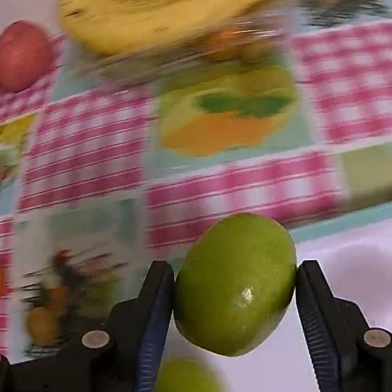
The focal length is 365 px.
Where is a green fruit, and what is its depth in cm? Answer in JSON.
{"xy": [234, 284], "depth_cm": 10.4}
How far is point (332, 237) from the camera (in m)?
0.184
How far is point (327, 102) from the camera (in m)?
0.238
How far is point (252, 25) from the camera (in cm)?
24.4
